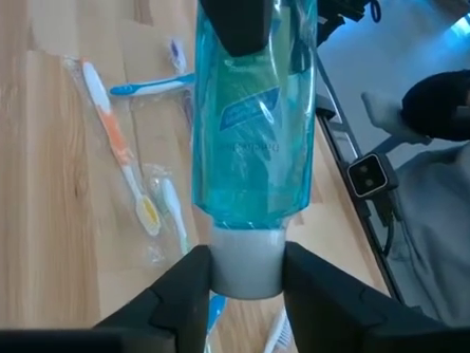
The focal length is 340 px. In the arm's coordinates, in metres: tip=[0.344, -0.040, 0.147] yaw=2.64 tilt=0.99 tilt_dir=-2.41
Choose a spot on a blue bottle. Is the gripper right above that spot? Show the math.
Blue bottle: at (255, 77)
Where the gripper would land: (248, 253)
Gap right in the image ≈ -0.018 m (as if seen from straight overhead; perspective puts the point's pixel right of the landing spot)
Gap up in the image ≈ 0.035 m
Image right, in the arm's axes = (cos(yaw), sin(yaw)) = (cos(2.64), sin(2.64)) = (-0.877, 0.481)
Image up, in the arm's axes = (-sin(yaw), cos(yaw)) = (-0.481, -0.877)
Move = gap right × image right + gap up × image up = -0.018 × (-0.877, 0.481) + 0.035 × (-0.481, -0.877) = (-0.001, -0.039) m
Goal = tip + move = (0.344, -0.040) + (-0.001, -0.039) = (0.343, -0.079) m
Length of the move = √((-0.001)² + (-0.039)²) = 0.039 m
Lined up (within 0.02 m)? 0.039 ≥ 0.02, so no
